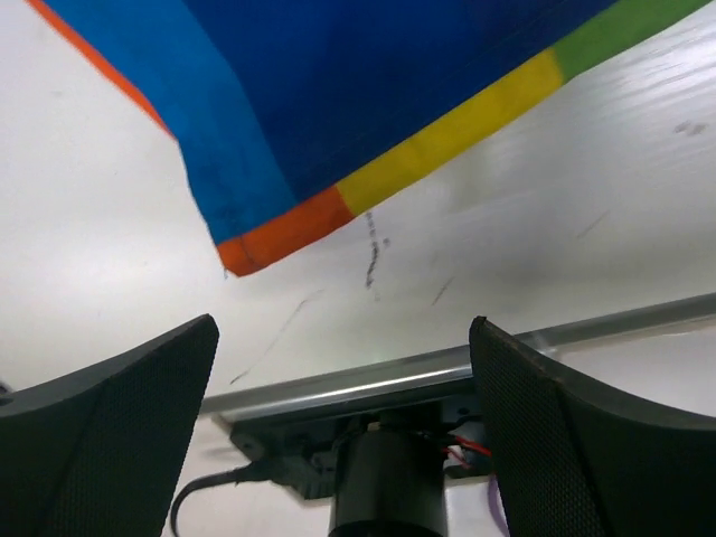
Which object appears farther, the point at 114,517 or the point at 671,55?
the point at 671,55

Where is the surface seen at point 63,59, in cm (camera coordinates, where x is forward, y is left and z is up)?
(15.5, 10.6, 7.5)

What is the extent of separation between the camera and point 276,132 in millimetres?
163

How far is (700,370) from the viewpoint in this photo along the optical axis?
0.713 feet

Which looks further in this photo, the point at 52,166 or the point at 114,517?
the point at 52,166

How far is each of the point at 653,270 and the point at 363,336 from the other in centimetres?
13.6

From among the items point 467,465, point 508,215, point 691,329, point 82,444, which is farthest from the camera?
point 467,465

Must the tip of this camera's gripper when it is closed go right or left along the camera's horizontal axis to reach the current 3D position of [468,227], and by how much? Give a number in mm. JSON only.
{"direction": "right", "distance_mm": 51}

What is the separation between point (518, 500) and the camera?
10.0 cm

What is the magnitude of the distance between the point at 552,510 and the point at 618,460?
28mm

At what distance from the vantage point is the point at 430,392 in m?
0.244

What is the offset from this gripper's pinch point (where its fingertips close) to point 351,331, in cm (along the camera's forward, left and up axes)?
(7.9, -0.2, -1.4)

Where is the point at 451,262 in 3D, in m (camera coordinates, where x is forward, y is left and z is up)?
(0.195, -0.040, 0.004)

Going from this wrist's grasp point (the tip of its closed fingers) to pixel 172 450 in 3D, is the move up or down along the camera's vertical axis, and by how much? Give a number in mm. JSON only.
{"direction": "down", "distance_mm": 29}

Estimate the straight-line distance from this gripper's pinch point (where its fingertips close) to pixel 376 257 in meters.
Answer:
0.055

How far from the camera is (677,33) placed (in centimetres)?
13.5

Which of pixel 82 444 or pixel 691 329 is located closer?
pixel 82 444

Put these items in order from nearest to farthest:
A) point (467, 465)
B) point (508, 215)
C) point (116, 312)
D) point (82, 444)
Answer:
point (82, 444) < point (508, 215) < point (116, 312) < point (467, 465)

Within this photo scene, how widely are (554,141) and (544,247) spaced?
4.7cm

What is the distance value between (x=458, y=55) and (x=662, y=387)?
20.2 cm

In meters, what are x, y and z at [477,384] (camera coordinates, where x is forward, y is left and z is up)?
(0.136, -0.036, -0.035)

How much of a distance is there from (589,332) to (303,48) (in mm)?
180

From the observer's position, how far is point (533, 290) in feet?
0.663

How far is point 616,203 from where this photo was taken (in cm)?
17.2

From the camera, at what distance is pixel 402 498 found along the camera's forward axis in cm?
20.9

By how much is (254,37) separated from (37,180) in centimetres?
11.9

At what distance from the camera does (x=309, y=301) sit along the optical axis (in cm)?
21.7
